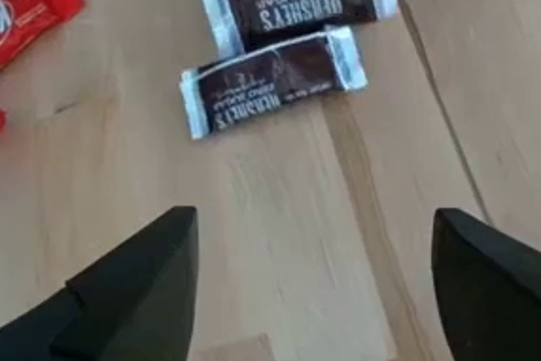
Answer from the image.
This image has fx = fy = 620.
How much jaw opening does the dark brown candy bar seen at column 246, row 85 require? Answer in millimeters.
26
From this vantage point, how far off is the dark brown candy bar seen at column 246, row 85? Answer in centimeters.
25.4
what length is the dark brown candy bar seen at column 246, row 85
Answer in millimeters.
76
